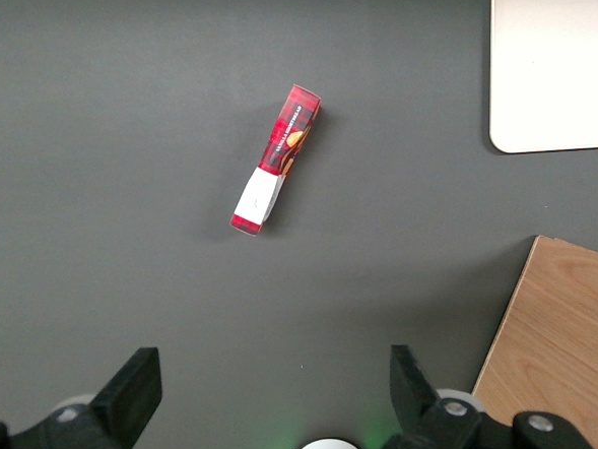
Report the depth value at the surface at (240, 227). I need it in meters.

0.554 m

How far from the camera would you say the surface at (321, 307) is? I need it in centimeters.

67.4 cm

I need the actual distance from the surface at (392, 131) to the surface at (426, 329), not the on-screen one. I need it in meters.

0.341 m

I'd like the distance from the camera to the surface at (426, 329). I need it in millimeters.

678 mm

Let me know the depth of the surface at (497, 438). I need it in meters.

0.098 m

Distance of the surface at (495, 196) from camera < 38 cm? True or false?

False

